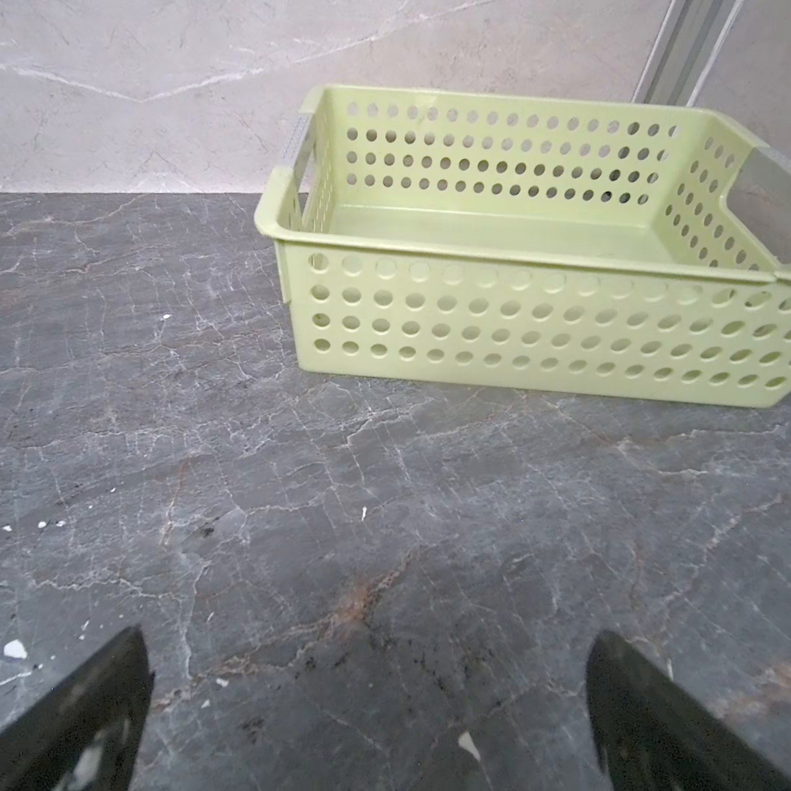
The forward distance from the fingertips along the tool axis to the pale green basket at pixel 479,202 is 0.334 meters.
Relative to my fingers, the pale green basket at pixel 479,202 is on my right.
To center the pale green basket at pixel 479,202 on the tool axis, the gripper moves 0.094 meters to the right and 0.056 meters up.
